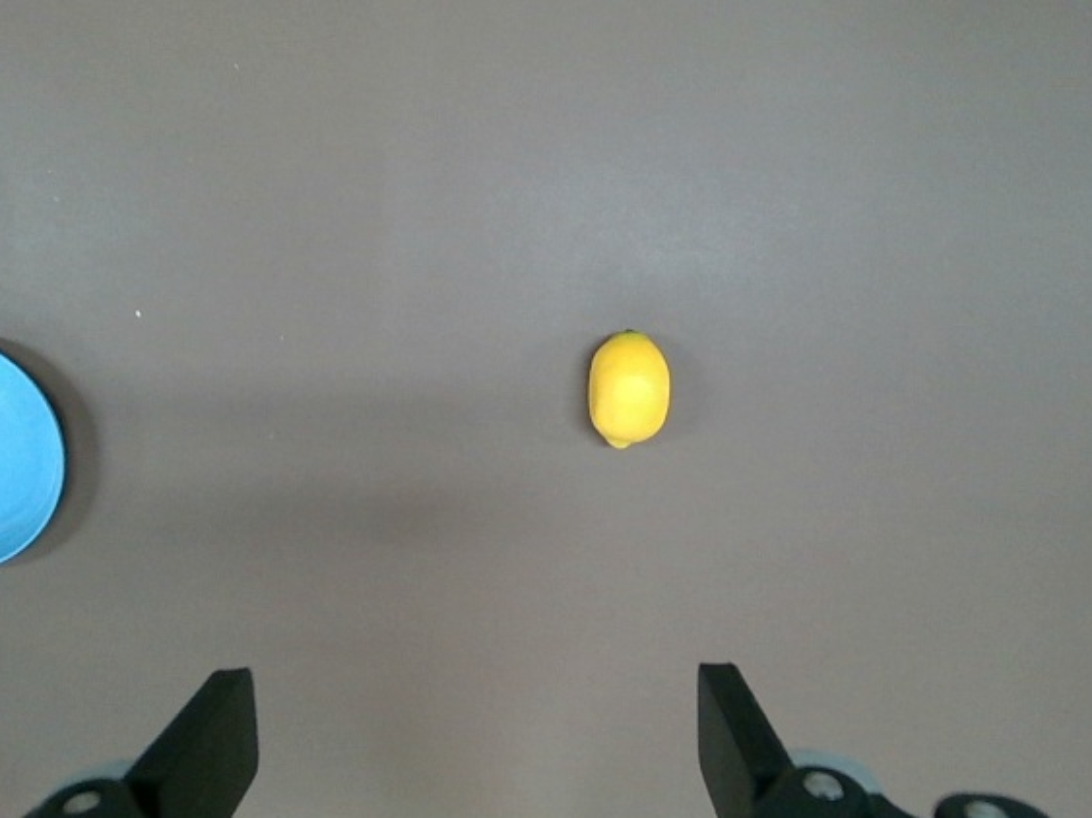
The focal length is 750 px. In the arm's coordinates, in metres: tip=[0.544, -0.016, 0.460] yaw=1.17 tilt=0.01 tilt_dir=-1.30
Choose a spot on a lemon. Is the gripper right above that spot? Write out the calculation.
Lemon: pixel (627, 392)
Going straight down, the gripper lands at: (513, 410)
Offset right in the picture ≈ 0.085 m
Offset up in the picture ≈ 0.020 m
Picture right, in the arm's axes = (cos(yaw), sin(yaw)) = (cos(1.17), sin(1.17)) = (0.390, 0.921)
Picture up, in the arm's axes = (-sin(yaw), cos(yaw)) = (-0.921, 0.390)
Move = offset right × picture right + offset up × picture up = 0.085 × (0.390, 0.921) + 0.020 × (-0.921, 0.390) = (0.015, 0.086) m
Target = tip + move = (0.544, -0.016) + (0.015, 0.086) = (0.559, 0.070) m
Length of the move = √(0.015² + 0.086²) = 0.087 m
Lined up (within 0.02 m)? 0.087 ≥ 0.02, so no
